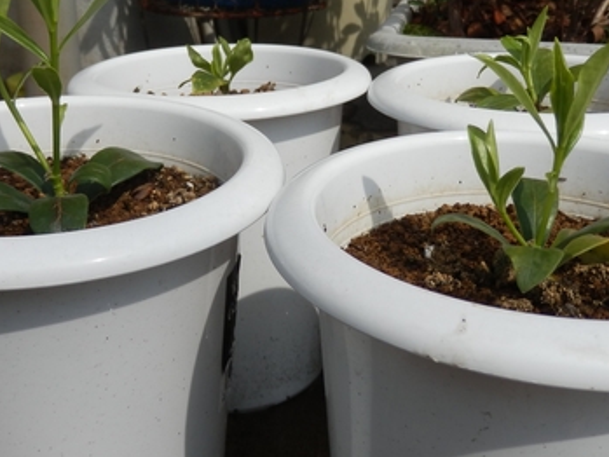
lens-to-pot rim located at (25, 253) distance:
471 millimeters
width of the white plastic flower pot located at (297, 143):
269 millimeters
